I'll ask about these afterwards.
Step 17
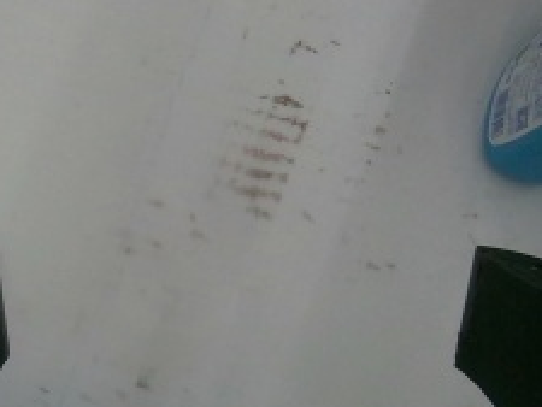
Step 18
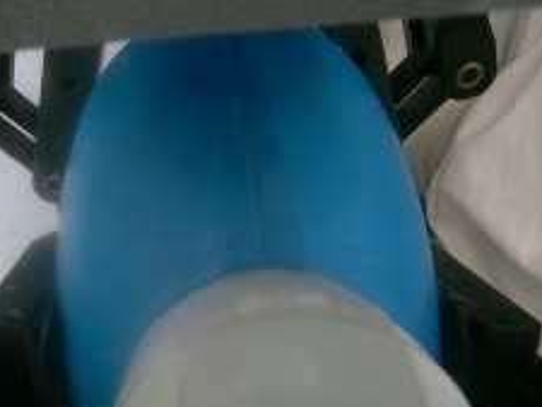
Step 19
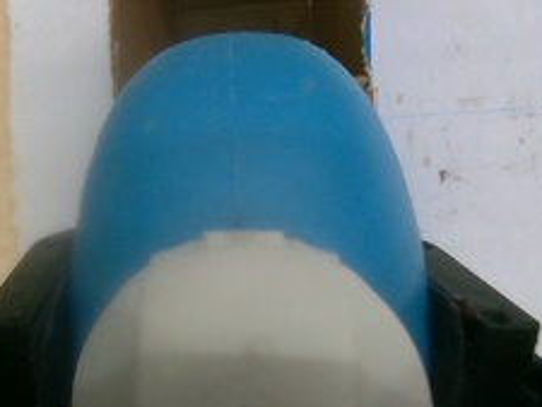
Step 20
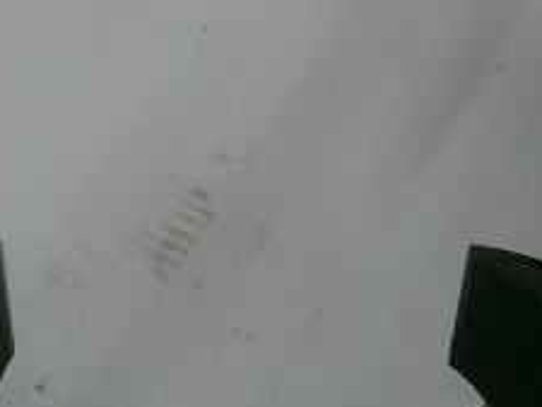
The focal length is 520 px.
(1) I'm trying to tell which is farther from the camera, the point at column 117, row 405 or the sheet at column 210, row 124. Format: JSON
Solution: {"value": "sheet at column 210, row 124"}
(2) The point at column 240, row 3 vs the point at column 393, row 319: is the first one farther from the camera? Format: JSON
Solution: {"value": true}
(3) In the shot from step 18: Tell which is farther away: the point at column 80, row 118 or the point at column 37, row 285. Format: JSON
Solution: {"value": "point at column 80, row 118"}
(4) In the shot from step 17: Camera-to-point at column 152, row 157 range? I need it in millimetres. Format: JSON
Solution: {"value_mm": 293}
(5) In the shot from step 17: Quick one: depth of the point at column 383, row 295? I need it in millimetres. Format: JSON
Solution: {"value_mm": 293}
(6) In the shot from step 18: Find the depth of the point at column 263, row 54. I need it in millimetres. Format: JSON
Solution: {"value_mm": 76}
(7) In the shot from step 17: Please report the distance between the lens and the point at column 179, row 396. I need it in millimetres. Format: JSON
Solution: {"value_mm": 275}
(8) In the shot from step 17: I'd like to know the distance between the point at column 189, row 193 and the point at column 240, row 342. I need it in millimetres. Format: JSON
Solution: {"value_mm": 87}
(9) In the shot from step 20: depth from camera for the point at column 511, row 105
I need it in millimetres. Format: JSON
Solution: {"value_mm": 443}
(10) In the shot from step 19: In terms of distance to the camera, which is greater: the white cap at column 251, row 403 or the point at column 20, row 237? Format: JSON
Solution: {"value": "point at column 20, row 237"}
